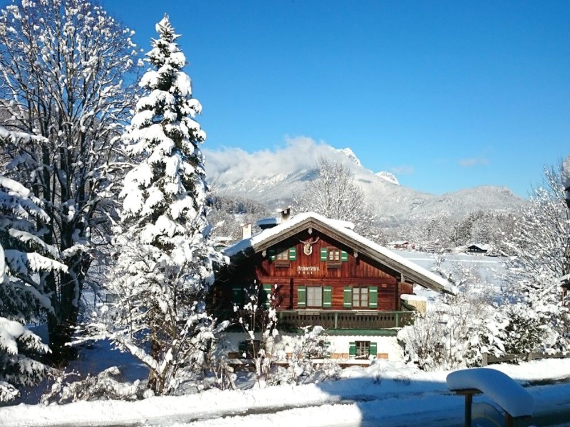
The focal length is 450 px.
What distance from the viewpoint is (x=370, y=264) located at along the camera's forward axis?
2494cm

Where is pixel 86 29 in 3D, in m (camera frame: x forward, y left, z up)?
(19.25, 8.54, 7.90)

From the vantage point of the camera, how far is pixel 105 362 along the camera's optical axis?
20828 mm

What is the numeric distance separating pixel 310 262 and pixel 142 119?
39.6ft

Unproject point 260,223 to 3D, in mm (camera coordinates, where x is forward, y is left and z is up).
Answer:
(29234, 1618, -651)

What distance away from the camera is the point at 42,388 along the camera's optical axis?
1666cm

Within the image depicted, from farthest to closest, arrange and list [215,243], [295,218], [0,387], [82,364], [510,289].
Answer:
1. [510,289]
2. [295,218]
3. [82,364]
4. [215,243]
5. [0,387]

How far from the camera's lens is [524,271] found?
3125cm

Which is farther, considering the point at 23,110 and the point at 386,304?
the point at 386,304

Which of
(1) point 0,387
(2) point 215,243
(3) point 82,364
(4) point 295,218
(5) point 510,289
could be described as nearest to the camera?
(1) point 0,387

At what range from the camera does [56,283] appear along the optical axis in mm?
19953

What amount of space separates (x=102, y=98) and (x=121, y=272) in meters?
8.29

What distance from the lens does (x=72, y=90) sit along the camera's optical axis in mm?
19641

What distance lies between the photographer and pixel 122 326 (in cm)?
1582

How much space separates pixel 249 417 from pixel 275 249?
12420 millimetres

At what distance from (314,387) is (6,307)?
33.7 feet

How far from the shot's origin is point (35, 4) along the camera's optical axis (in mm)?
18266

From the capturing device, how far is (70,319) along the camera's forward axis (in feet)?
64.7

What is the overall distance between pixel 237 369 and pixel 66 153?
12.3 meters

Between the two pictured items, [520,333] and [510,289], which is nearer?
[520,333]

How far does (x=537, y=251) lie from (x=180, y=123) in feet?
84.9

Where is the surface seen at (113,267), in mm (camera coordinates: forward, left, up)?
(17922, 6852, -2155)

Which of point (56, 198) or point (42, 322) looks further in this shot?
point (56, 198)
